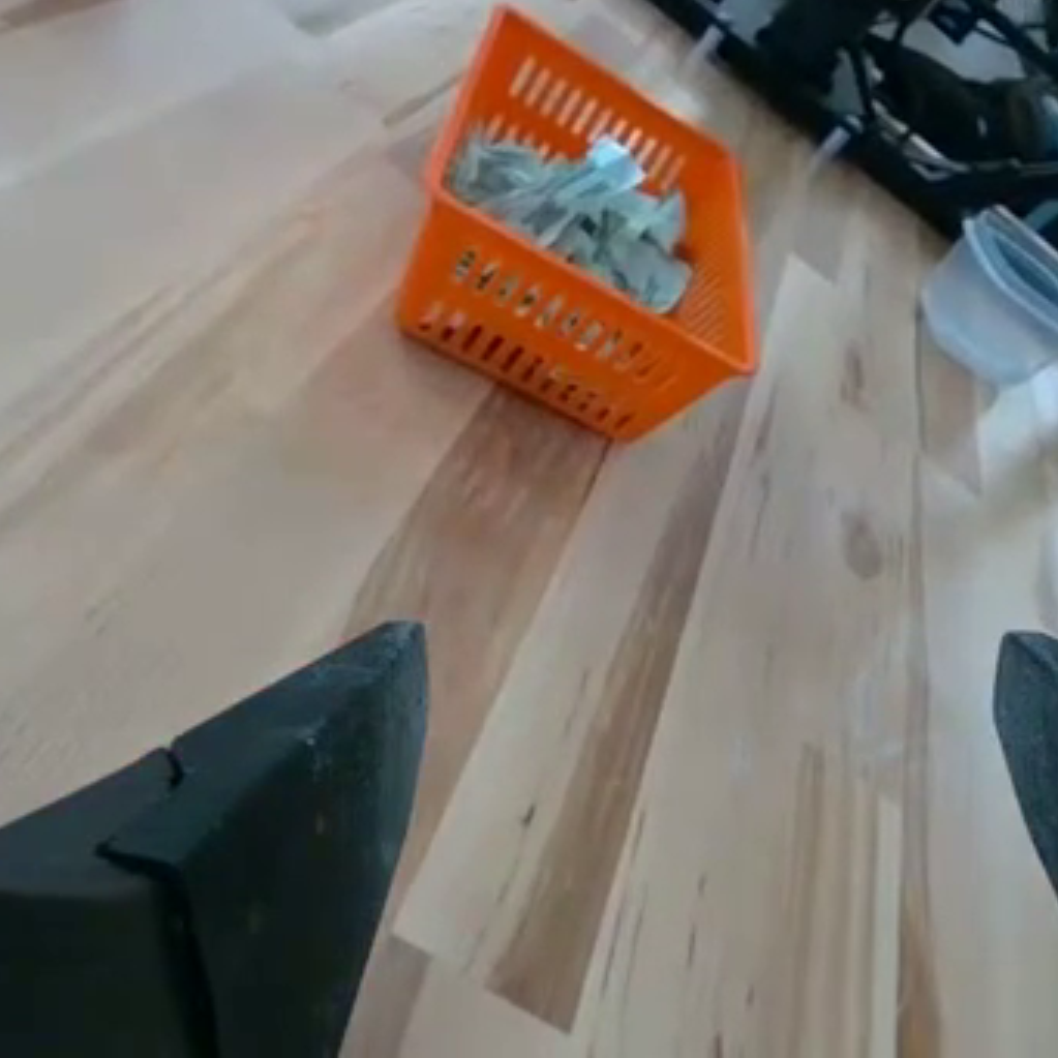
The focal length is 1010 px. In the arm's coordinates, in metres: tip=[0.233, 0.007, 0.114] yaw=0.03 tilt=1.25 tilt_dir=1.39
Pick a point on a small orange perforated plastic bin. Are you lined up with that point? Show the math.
Small orange perforated plastic bin: pixel (510, 308)
Spot straight below the gripper: (319, 1052)
Gap right in the image ~ -0.003 m
Gap up in the image ~ 0.198 m
Image right, in the arm's axes = (cos(yaw), sin(yaw)) = (cos(0.03), sin(0.03)) = (1.000, 0.030)
Image up, in the arm's axes = (-sin(yaw), cos(yaw)) = (-0.030, 1.000)
Move = gap right * image right + gap up * image up = -0.003 * (1.000, 0.030) + 0.198 * (-0.030, 1.000) = (-0.009, 0.198) m
New position = tip + move = (0.233, 0.007) + (-0.009, 0.198) = (0.224, 0.205) m
Length of the move = sqrt((-0.009)**2 + 0.198**2) = 0.198 m
Lined up (within 0.02 m)? 0.198 >= 0.02, so no
